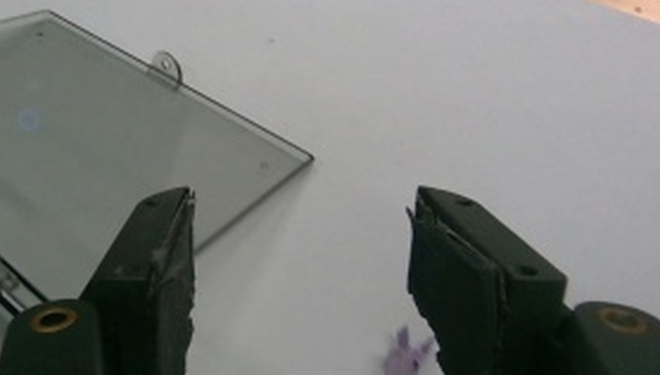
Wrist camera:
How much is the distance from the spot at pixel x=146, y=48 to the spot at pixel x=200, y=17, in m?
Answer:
Roughly 0.037 m.
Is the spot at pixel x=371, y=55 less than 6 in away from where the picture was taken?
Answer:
No
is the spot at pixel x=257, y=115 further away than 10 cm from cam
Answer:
Yes
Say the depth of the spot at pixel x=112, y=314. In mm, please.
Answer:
I'd say 69 mm.
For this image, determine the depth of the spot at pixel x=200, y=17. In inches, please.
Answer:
Around 11.1 in.
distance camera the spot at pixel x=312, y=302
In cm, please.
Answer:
I'd say 19.1 cm.
